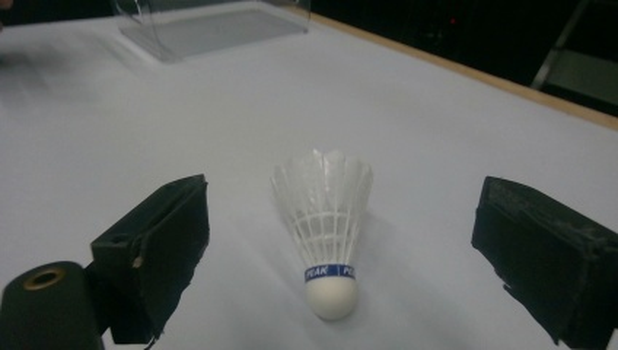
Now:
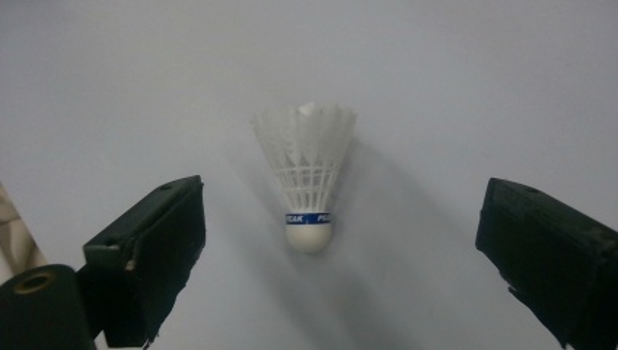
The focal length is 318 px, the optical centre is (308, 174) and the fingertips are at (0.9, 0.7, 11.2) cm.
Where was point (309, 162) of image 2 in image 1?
[333, 208]
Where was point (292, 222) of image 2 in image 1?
[314, 276]
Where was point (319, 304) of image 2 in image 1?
out of view
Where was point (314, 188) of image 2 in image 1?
[337, 238]
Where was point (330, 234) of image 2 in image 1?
[355, 295]
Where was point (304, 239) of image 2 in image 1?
[328, 298]
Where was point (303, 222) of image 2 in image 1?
[327, 274]
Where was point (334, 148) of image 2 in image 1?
[356, 197]
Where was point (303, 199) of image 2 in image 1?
[326, 250]
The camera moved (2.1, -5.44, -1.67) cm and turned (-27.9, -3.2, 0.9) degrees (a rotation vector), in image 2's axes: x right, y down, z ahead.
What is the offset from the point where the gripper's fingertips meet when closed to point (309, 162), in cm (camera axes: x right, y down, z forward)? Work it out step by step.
Match in image 1: (333, 208)
Lens distortion: small
Without the rotation = (333, 208) rotated by (27.9, 3.2, -0.9) degrees = (353, 46)
Parallax in y = 46 − 162 = -116 px
Pixels from centre = 46 − 174 = -128 px
Depth = (focal length × move down − pixels from centre × move ahead) ÷ parallax = (318 × (-5.44) − (-128) × (-1.67)) ÷ (-116) = (-1729.92 − 213.76) ÷ (-116) = -1943.68 ÷ (-116) = 16.8 cm
Right of the camera = (x − centre x) × depth ÷ focal length = (309 − 308) × 16.8 ÷ 318 = 0.1 cm
Down from the camera = (y − centre y) × depth ÷ focal length = (162 − 174) × 16.8 ÷ 318 = -0.6 cm
Offset = (right, down, depth) − fingertips = (0.1, -0.6, 16.8) − (0.9, 0.7, 11.2) = (-0.8, -1.3, 5.6) cm
Between the fingers? no
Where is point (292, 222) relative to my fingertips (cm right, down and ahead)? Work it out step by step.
Match in image 1: (314, 276)
Lens distortion: small
Without the rotation = (314, 276) rotated by (27.9, 3.2, -0.9) degrees = (332, 117)
Parallax in y = 117 − 222 = -105 px
Pixels from centre = 117 − 174 = -57 px
Depth = (focal length × move down − pixels from centre × move ahead) ÷ parallax = (318 × (-5.44) − (-57) × (-1.67)) ÷ (-105) = (-1729.92 − 95.19) ÷ (-105) = -1825.11 ÷ (-105) = 17.4 cm
Right of the camera = (x − centre x) × depth ÷ focal length = (292 − 308) × 17.4 ÷ 318 = -0.9 cm
Down from the camera = (y − centre y) × depth ÷ focal length = (222 − 174) × 17.4 ÷ 318 = 2.6 cm
Offset = (right, down, depth) − fingertips = (-0.9, 2.6, 17.4) − (0.9, 0.7, 11.2) = (-1.8, 1.9, 6.2) cm
Between the fingers? no
